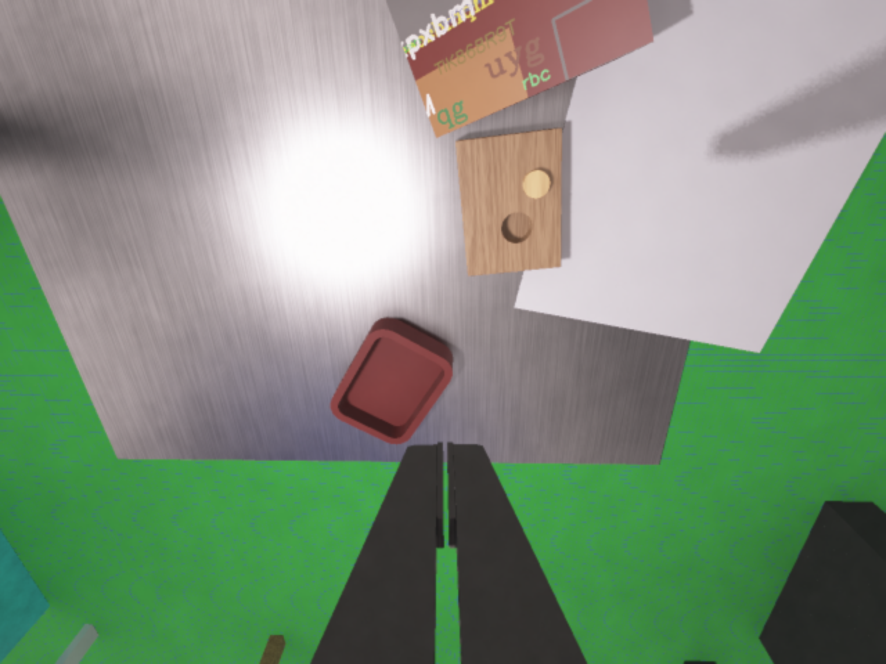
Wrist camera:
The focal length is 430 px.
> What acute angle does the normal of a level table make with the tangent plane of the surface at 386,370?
About 90 degrees.
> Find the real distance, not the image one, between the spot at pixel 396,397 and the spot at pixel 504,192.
About 201 millimetres.
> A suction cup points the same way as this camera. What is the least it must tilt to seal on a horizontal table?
About 25 degrees.
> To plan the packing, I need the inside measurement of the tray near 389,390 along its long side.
About 89 millimetres.
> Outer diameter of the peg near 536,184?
About 18 millimetres.
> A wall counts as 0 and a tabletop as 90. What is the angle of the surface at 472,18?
About 61 degrees.
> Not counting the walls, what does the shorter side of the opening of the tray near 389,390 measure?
About 65 millimetres.
